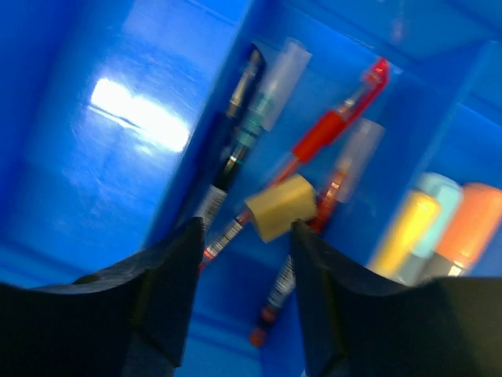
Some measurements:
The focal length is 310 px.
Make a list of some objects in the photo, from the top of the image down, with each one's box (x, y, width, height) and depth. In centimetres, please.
1. black pen: [195, 46, 71, 184], 19.4 cm
2. red pen: [249, 120, 135, 227], 20.0 cm
3. teal highlighter: [394, 173, 69, 113], 19.1 cm
4. orange highlighter: [420, 183, 82, 99], 19.2 cm
5. yellow highlighter: [369, 191, 72, 87], 17.9 cm

